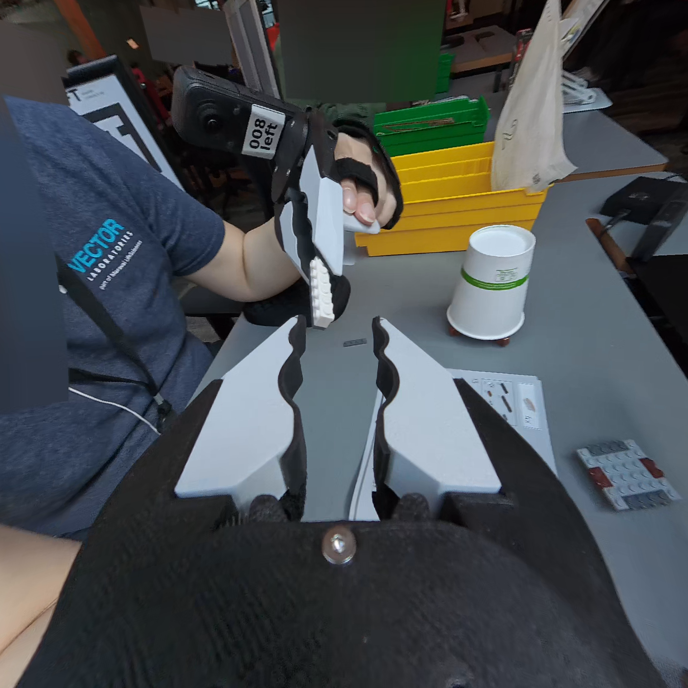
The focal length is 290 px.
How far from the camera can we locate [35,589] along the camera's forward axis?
193mm

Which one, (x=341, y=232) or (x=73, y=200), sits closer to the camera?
(x=341, y=232)

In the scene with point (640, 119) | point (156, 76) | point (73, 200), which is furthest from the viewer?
point (156, 76)

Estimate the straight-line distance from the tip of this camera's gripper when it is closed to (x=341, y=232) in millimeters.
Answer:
66

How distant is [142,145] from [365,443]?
914mm

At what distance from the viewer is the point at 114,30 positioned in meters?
3.603

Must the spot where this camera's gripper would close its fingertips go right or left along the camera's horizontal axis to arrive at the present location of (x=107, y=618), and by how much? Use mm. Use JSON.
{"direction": "left", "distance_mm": 34}

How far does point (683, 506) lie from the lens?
23.2 cm

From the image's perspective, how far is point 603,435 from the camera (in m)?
0.277

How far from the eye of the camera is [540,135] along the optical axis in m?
0.382

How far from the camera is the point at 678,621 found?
0.195 metres

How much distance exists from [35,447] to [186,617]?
0.357 metres

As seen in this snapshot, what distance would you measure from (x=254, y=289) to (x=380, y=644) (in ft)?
1.602

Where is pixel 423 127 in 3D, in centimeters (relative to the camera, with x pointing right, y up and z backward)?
(18.3, 49.7, -66.1)

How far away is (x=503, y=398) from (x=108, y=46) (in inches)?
227.85

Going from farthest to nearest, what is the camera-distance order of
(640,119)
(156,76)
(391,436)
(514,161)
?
(156,76), (640,119), (514,161), (391,436)

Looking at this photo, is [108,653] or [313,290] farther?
[313,290]

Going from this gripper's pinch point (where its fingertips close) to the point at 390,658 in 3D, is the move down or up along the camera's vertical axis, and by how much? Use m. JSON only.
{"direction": "down", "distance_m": 0.056}

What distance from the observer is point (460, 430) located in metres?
0.076

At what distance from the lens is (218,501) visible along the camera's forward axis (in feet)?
0.199

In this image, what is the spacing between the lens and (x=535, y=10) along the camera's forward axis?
3.864 meters

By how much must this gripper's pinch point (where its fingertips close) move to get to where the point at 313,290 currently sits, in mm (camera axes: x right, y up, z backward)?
(-17, 19, -21)

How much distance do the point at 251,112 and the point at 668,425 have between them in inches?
18.00

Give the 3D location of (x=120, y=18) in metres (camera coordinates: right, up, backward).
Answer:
(-2.841, 4.128, -3.664)

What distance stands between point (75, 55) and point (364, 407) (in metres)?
5.502

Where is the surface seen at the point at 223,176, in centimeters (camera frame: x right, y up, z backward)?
(-132.6, 184.2, -317.5)
